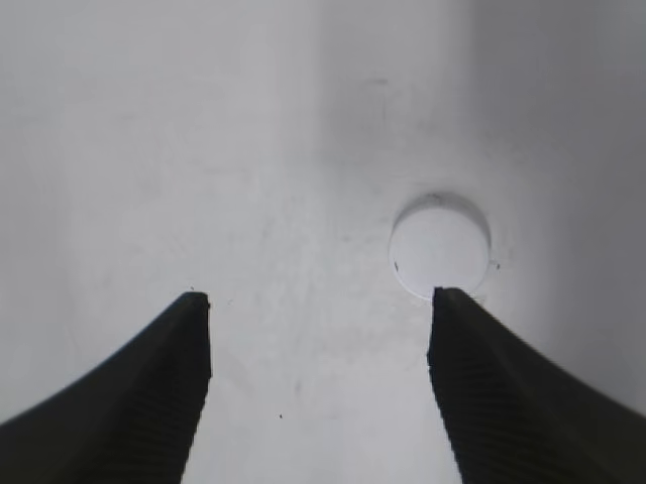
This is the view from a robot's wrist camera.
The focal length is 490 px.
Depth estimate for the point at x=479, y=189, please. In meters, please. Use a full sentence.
The distance between the lens and the point at x=479, y=189 is 0.171 m.
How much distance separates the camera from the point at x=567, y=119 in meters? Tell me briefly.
The depth at the point at x=567, y=119 is 0.158 m.
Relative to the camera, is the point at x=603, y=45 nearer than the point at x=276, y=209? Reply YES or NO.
YES.
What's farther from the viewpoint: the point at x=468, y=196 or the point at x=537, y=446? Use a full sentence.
Out of the point at x=468, y=196 and the point at x=537, y=446, the one further from the camera is the point at x=468, y=196.
